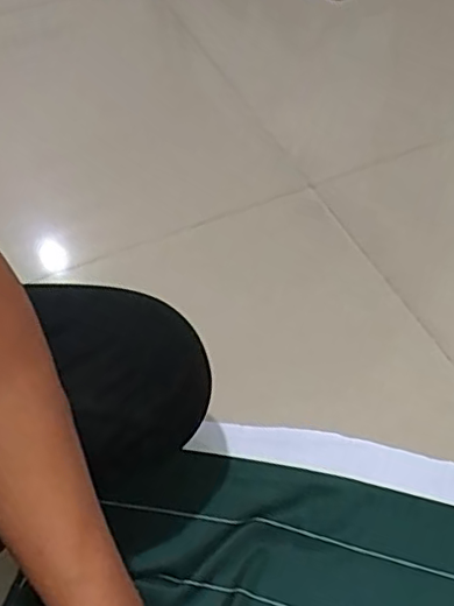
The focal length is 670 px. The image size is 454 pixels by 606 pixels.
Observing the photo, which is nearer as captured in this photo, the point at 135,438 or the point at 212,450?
the point at 135,438

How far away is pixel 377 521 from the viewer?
21.02 inches

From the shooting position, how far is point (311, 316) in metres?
0.691

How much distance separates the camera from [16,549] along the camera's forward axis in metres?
0.379

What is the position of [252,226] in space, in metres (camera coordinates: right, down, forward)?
(0.030, -0.086, 0.779)

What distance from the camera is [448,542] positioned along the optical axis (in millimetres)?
516

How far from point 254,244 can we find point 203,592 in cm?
38.6

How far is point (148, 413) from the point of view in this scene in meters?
0.464

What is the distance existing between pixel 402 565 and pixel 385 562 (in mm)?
13

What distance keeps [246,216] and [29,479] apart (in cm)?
47.9

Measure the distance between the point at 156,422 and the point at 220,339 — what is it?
0.235 metres

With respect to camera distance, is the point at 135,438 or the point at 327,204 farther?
the point at 327,204

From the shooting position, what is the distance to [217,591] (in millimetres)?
505

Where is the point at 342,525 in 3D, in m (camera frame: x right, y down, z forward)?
(0.095, 0.183, 0.533)

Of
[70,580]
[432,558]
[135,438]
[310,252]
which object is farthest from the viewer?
[310,252]

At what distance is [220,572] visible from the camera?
512mm

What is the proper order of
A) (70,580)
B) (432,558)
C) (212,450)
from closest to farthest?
(70,580), (432,558), (212,450)

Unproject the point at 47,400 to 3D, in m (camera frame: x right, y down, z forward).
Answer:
(-0.102, 0.056, 0.390)

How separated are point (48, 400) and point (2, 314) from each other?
5.4 centimetres

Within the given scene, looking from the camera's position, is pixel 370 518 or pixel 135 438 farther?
pixel 370 518

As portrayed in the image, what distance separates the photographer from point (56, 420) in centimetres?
39.1

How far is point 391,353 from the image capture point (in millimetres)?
637

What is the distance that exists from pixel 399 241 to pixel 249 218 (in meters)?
0.185
